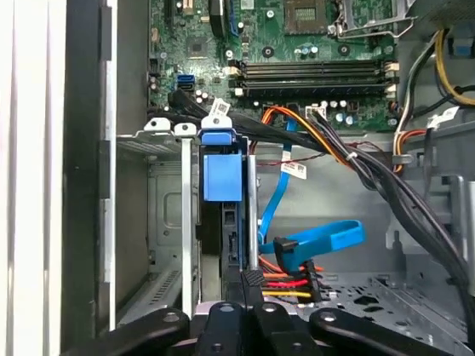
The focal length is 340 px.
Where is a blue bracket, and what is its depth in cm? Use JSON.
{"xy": [293, 249], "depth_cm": 19.7}
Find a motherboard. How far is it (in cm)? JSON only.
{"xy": [259, 28], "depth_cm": 34.0}
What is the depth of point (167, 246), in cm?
34.2
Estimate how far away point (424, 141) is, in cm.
27.3
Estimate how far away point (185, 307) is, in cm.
19.0
